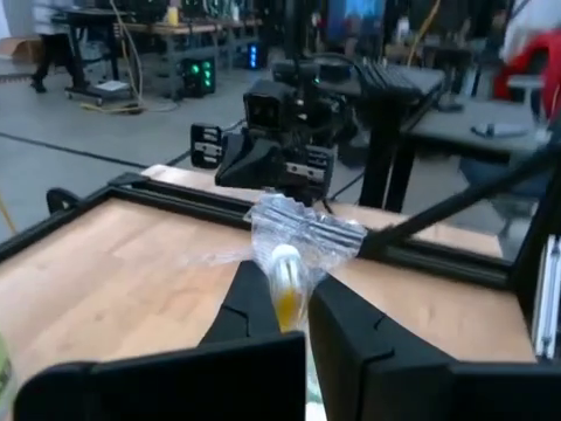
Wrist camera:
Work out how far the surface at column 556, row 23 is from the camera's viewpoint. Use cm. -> I'd say 323.1 cm.
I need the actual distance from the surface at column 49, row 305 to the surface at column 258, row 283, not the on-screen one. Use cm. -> 50.6 cm or so.
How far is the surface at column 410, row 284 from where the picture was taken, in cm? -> About 58.7 cm.
